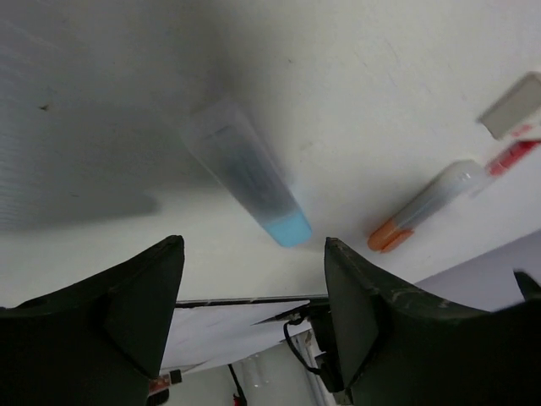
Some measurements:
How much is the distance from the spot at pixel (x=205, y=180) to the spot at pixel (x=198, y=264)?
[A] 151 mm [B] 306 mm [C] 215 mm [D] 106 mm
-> [D] 106 mm
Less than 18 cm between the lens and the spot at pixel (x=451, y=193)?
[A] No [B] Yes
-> [A] No
